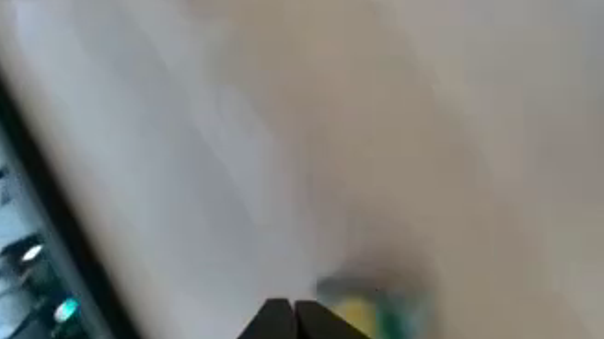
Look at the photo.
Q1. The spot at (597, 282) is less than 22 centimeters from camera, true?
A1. yes

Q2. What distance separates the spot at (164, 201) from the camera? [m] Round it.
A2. 0.26 meters

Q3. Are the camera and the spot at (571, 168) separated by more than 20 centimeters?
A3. no

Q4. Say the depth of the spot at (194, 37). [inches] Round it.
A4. 8 inches

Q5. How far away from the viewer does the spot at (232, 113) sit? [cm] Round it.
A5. 20 centimeters

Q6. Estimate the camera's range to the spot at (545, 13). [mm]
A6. 121 millimeters

